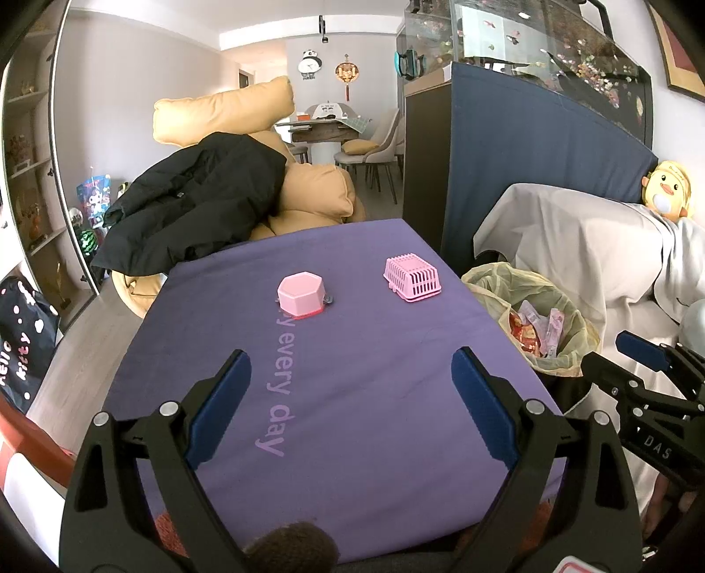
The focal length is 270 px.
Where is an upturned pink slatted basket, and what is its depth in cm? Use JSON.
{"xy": [412, 278], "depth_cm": 36.3}
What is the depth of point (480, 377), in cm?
8.4
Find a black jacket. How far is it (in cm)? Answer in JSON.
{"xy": [194, 199], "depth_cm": 64.1}
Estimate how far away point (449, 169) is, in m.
0.530
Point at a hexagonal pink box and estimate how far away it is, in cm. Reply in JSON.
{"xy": [302, 294], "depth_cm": 34.9}
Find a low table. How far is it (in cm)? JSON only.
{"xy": [353, 397], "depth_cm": 24.8}
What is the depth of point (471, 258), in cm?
65.2
